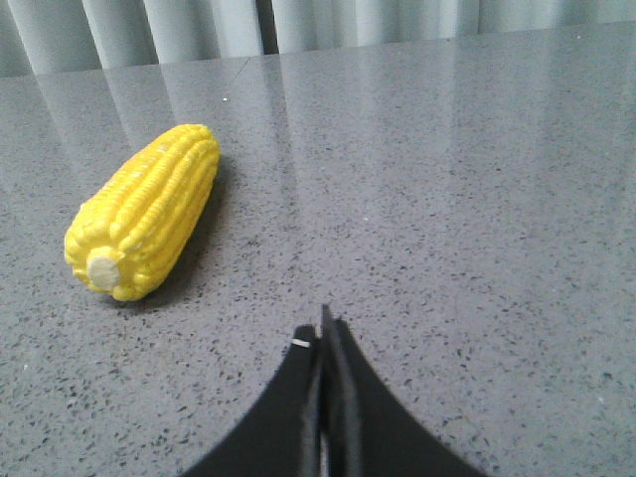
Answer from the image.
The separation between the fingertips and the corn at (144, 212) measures 5.6 inches.
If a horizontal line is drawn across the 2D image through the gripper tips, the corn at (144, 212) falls above it.
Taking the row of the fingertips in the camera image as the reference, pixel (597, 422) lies below it.
